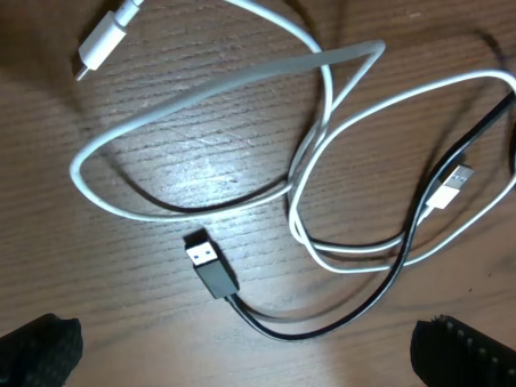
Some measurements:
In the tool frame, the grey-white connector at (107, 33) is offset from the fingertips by 4.3 centimeters left, 7.0 centimeters up and 5.4 centimeters forward.
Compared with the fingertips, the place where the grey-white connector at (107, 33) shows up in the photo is higher.
